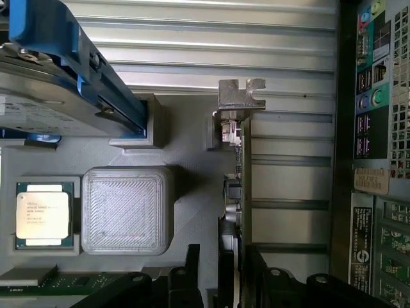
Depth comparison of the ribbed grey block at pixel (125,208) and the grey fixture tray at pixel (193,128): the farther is the grey fixture tray.
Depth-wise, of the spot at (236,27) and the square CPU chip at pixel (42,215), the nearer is the square CPU chip at pixel (42,215).
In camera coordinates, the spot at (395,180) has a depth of 6 in.
